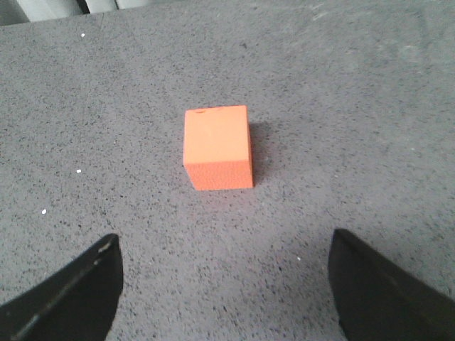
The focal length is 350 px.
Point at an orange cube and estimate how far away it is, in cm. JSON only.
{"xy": [217, 145], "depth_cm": 31.5}
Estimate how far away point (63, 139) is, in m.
0.418
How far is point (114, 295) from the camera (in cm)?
10.6
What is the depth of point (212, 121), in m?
0.329
